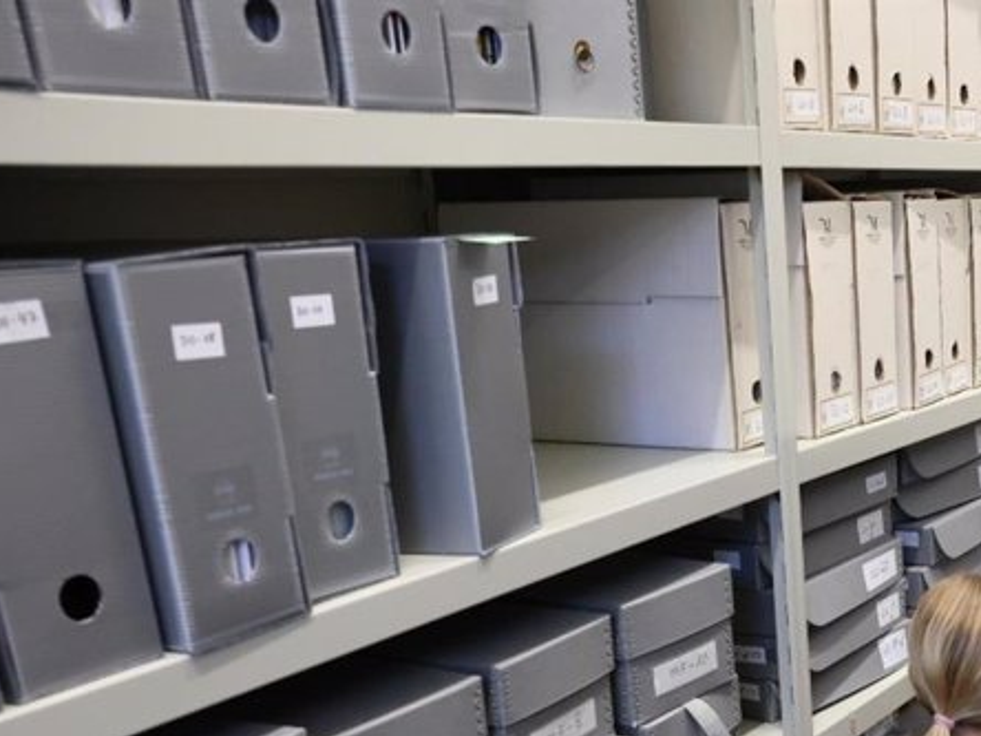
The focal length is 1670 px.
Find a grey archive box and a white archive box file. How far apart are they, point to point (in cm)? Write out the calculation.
Grey archive box: pixel (199, 447), depth ≈ 155.8 cm
White archive box file: pixel (876, 308), depth ≈ 244.6 cm
Offset across the image ≈ 76.1 cm
Depth offset = 244.6 − 155.8 = 88.8 cm
Total distance = √(offset across the image² + depth offset²) = √(76.1² + 88.8²) = 116.9 cm
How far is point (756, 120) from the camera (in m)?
2.145
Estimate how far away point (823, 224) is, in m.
2.305
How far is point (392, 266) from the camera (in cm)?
176.5
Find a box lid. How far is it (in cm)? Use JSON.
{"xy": [378, 721], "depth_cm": 174.6}
